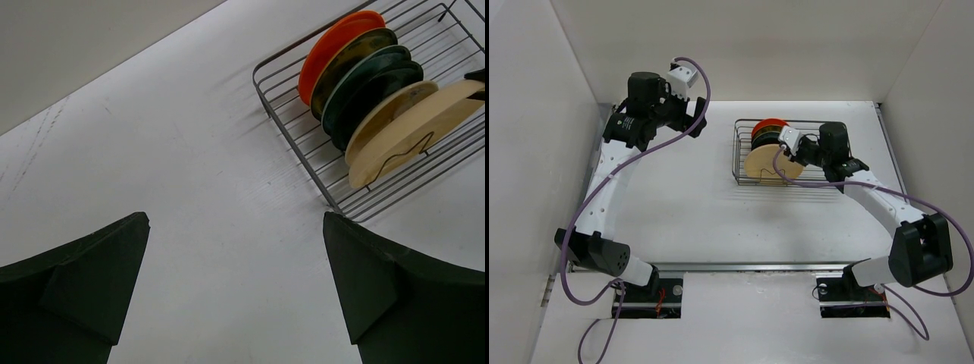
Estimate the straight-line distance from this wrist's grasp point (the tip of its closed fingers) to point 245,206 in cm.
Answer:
32.7

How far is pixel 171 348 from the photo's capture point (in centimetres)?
43.9

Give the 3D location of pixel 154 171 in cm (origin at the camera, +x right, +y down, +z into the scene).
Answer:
(-14.9, -2.4, 49.2)

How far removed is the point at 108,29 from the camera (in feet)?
1.508

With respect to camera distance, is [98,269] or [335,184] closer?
[98,269]

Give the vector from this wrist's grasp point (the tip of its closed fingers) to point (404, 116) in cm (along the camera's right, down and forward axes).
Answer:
(17.1, -8.8, 15.4)

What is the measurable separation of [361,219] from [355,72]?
0.730 ft

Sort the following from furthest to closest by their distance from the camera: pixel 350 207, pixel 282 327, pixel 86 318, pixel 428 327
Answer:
pixel 350 207 → pixel 282 327 → pixel 86 318 → pixel 428 327

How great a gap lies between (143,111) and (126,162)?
9.4 cm

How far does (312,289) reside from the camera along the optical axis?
0.448 meters

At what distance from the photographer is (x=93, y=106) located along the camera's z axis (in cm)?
51.8

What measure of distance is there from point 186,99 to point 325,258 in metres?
0.352

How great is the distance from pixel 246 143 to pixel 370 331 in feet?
1.376

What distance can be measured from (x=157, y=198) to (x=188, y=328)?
20.7 cm

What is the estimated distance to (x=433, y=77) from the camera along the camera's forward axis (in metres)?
0.506

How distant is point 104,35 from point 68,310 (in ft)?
1.636

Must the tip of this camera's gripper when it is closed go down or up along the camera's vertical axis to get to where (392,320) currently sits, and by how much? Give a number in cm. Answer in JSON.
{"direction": "down", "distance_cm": 2.1}

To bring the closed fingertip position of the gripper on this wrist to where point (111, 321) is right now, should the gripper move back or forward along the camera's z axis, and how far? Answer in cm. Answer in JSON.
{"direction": "back", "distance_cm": 3.8}

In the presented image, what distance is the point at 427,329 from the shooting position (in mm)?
66

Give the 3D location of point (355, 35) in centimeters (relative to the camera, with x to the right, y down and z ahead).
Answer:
(14.5, -19.9, 38.7)

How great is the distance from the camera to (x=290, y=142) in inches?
16.45

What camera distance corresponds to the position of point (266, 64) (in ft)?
1.713

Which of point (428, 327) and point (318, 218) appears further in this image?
point (318, 218)

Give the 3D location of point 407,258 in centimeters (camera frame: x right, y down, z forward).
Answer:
(4.7, 2.1, 8.4)

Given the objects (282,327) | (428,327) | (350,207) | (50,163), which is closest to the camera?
(428,327)

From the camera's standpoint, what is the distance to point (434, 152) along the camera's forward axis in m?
0.479

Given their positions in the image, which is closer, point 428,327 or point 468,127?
point 428,327
